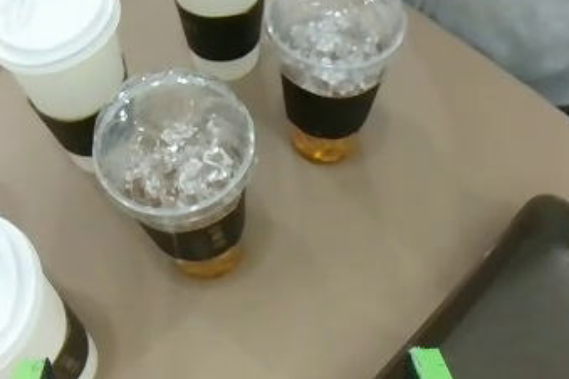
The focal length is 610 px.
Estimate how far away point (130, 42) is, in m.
0.558
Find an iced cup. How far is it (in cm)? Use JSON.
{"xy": [334, 14], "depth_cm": 35.2}
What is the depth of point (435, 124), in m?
0.520
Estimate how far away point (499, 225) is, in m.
0.475
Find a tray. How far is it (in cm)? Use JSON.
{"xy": [561, 358], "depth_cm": 41.9}
